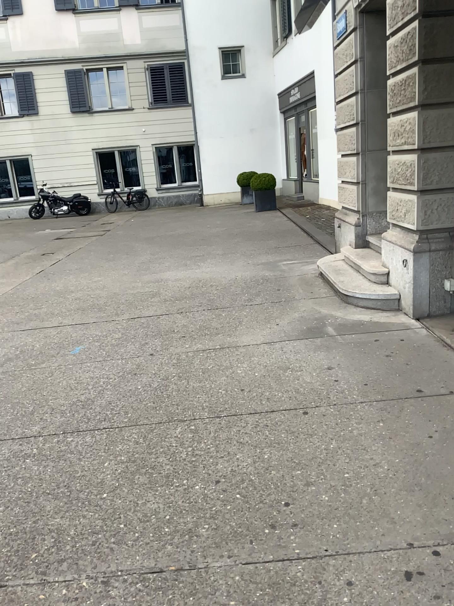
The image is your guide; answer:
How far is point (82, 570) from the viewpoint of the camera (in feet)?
6.31

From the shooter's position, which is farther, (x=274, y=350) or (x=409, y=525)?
(x=274, y=350)

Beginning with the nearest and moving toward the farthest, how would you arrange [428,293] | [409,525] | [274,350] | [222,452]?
[409,525] < [222,452] < [274,350] < [428,293]

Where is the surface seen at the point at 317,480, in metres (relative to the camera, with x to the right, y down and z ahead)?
(0.41, 0.84, 2.29)

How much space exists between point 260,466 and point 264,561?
598 millimetres

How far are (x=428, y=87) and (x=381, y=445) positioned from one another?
279cm

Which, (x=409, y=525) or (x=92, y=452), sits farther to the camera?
(x=92, y=452)

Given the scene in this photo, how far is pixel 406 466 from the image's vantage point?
2.31 metres

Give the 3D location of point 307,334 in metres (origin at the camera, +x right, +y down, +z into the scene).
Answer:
(0.68, 0.31, 4.17)

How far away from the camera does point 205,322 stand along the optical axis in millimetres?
4734

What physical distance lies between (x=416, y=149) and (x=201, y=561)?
11.0 feet

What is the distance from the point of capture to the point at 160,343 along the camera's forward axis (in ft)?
14.1

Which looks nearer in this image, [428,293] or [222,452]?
[222,452]

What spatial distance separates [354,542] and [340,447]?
0.65 m

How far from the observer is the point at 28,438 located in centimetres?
295

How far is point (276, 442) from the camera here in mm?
2645

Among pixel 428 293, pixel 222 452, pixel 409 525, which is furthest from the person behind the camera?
pixel 428 293

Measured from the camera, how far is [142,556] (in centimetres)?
197

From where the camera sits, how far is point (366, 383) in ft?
10.5

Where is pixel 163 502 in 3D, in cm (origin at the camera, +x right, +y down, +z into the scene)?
(-28, 93, 227)

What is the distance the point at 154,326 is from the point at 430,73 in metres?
3.14

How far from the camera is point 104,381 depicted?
3686 mm

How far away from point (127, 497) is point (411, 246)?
2988mm
